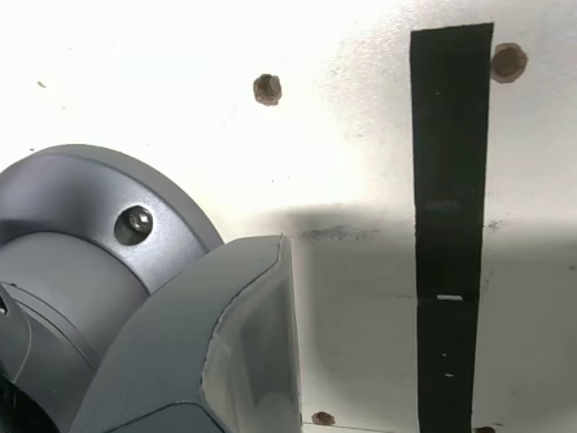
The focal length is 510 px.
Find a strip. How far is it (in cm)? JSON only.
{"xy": [450, 235], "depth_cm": 15.5}
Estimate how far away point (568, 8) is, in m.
0.12
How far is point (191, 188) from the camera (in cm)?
17.0
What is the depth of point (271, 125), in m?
0.15
